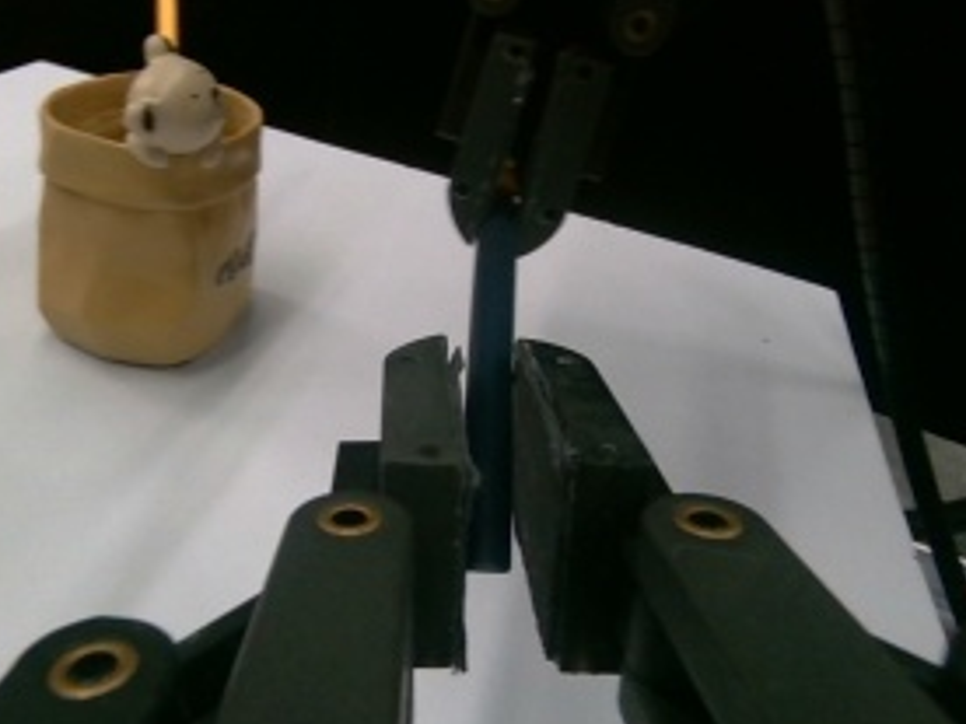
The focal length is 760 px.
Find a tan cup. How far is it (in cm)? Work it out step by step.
Location: (148, 236)
Endpoints: (43, 201), (257, 201)
Apparent size = 257 - 43 = 214 px
Physical size: about 6.8 cm
Distance from the camera = focal length * physical size / apparent size = 760 * 6.8 / 214 = 24.1 cm
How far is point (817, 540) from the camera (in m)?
0.26
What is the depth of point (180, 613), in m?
0.20
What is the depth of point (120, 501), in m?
0.22
